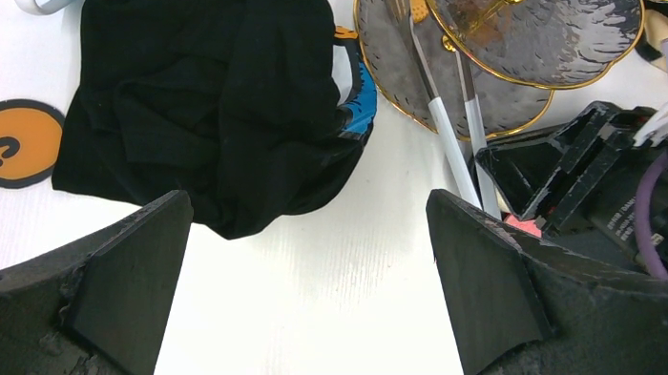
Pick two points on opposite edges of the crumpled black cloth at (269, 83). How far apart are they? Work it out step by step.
True size ≈ 27.1 cm
Endpoints: (81, 57), (376, 99)
Apparent size = √((376 − 81)² + (99 − 57)²) = 298 px
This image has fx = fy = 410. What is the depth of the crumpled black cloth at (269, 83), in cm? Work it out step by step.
Depth = focal length × true size ÷ apparent size = 410 × 27.1 ÷ 298 = 37.3 cm
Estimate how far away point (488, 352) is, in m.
0.099
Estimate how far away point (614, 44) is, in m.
0.325
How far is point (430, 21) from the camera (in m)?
0.458
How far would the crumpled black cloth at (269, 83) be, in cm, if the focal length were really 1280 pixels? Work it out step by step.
Depth = focal length × true size ÷ apparent size = 1280 × 27.1 ÷ 298 = 116.4 cm
